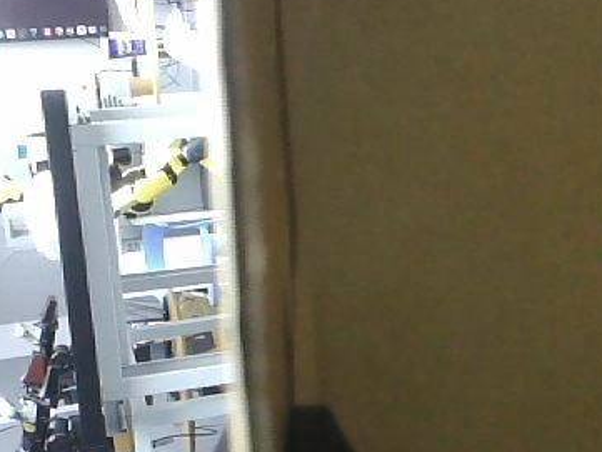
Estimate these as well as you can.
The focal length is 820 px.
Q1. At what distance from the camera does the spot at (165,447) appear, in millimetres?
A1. 2206mm.

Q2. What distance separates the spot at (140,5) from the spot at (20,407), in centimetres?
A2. 209.0cm.

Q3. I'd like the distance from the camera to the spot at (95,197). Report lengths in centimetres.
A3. 173.9cm.

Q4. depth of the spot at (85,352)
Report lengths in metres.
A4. 1.773m.

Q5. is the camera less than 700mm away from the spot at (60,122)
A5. No.

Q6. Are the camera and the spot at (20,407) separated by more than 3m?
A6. No.

